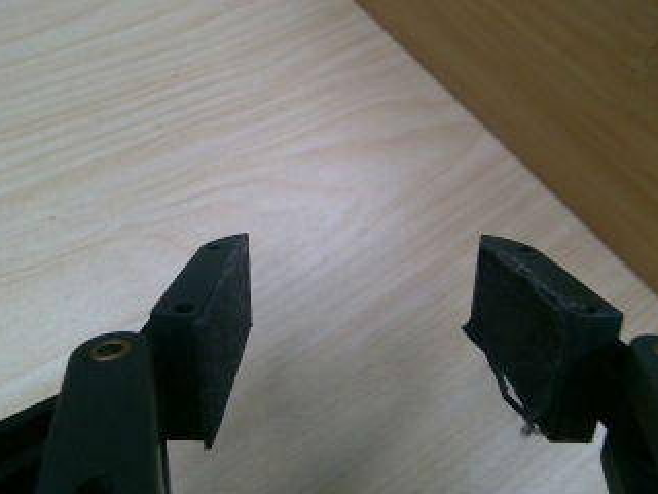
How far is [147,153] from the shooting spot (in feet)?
0.493

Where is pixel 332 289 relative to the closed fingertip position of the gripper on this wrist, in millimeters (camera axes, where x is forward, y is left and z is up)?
(16, 8, -5)

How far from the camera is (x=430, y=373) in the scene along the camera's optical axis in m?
0.119

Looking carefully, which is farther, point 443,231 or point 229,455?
point 443,231

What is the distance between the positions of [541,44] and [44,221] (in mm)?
158

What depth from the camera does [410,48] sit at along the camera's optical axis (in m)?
0.181

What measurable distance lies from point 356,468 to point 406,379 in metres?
0.025

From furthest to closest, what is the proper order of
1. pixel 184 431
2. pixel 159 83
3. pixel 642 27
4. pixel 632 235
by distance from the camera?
1. pixel 159 83
2. pixel 632 235
3. pixel 642 27
4. pixel 184 431

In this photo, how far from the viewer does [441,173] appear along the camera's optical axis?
153 mm

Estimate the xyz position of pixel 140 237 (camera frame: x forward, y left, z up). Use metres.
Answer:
(0.134, 0.057, 0.003)

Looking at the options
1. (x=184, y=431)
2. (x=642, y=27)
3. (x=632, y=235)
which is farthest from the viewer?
(x=632, y=235)

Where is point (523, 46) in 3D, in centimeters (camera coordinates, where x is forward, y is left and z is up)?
(13.5, -5.9, 6.1)

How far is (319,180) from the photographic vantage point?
149 mm

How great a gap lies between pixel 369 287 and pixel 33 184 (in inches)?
4.38

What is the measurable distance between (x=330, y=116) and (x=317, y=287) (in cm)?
6.8

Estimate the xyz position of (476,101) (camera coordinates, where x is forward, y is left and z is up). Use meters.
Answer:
(0.162, -0.054, 0.053)

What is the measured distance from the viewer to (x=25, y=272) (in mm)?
126

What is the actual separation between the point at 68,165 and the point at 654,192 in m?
0.176

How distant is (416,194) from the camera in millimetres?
148

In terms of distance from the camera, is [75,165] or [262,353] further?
[75,165]

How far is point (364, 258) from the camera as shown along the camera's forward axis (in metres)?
0.135

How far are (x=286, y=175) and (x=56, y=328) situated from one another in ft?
0.264

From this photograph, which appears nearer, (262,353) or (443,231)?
(262,353)

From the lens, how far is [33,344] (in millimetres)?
117

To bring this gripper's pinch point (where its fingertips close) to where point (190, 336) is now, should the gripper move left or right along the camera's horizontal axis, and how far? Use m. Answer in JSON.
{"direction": "left", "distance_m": 0.030}

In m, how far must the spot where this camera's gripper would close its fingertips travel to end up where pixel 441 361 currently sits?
0.032

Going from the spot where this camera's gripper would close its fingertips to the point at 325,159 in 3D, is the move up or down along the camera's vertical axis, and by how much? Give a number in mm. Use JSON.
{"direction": "up", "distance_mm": 37}
